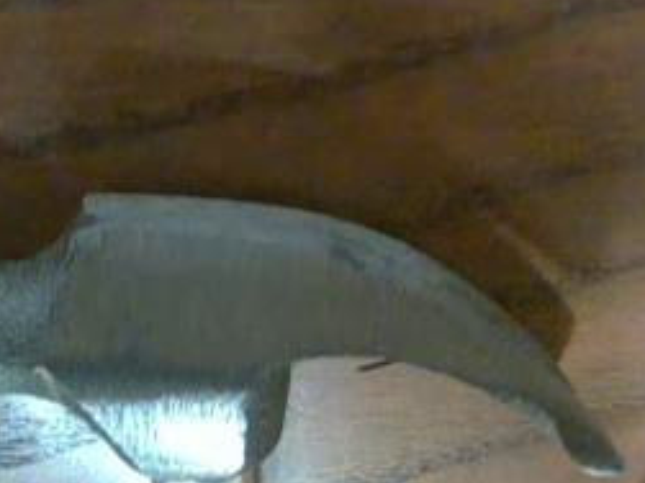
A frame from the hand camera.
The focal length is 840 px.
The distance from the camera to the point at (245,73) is 3 inches.
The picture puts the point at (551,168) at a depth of 3 inches.
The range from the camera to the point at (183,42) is 3 inches.
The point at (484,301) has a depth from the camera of 3 inches.
